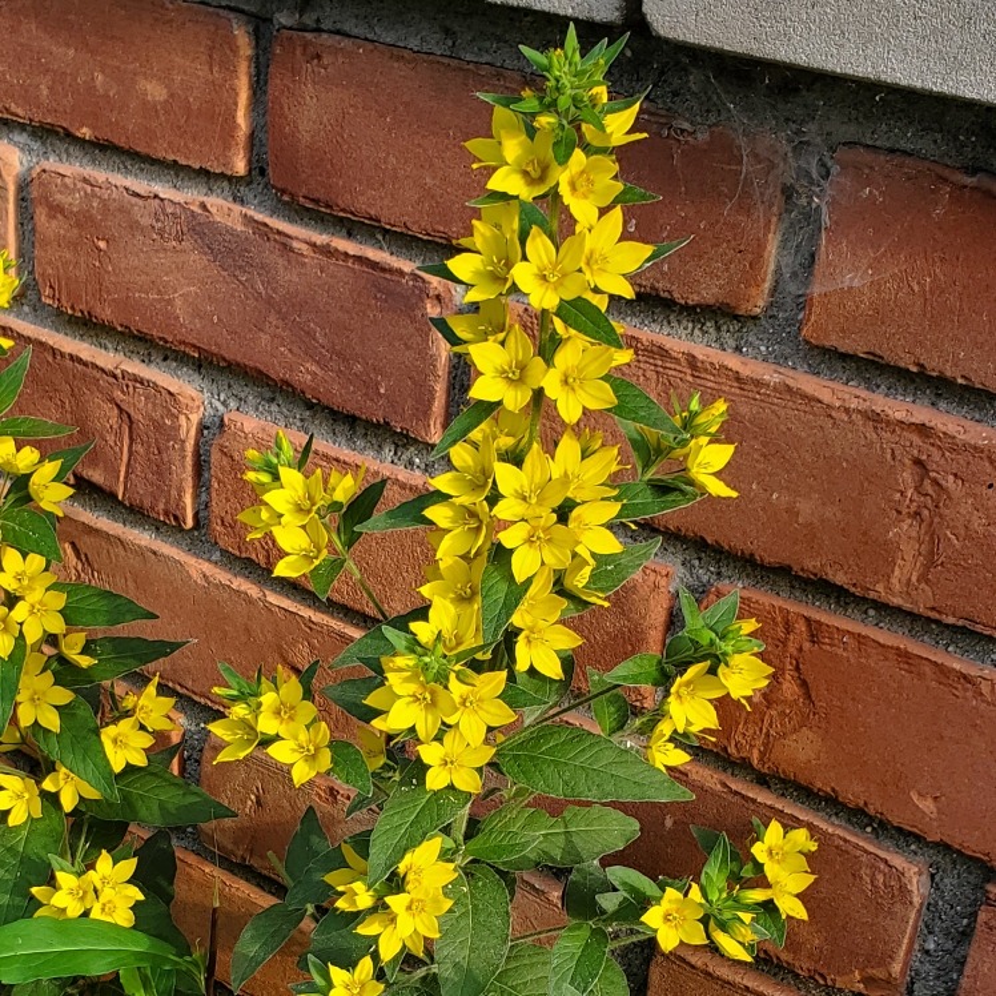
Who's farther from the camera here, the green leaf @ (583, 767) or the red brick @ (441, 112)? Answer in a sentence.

The farther one is the red brick.

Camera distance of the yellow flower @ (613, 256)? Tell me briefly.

57.2 cm from the camera.

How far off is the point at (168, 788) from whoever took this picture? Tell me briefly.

78.8 cm.

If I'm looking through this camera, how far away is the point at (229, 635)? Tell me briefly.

About 87.9 cm from the camera.

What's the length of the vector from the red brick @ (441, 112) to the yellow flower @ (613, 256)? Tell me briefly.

Best guess: 18.6 cm.

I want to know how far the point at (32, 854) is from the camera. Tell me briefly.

Roughly 76.5 cm.

